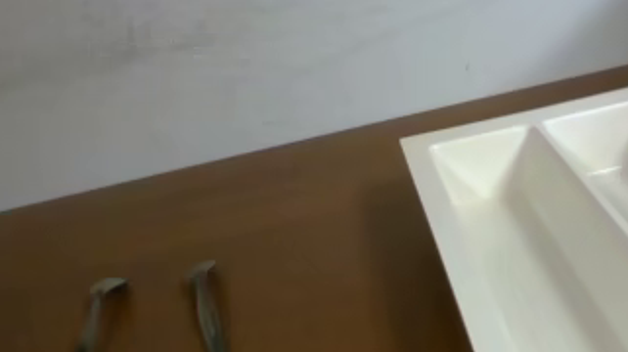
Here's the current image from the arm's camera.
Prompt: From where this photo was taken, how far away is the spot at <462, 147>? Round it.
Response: about 0.44 m

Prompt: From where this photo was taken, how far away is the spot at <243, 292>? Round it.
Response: about 0.43 m

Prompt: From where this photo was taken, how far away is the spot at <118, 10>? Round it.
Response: about 0.57 m

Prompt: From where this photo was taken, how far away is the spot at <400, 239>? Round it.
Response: about 0.44 m

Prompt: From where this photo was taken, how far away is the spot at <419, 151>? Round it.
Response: about 0.44 m

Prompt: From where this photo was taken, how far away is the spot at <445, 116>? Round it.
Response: about 0.60 m

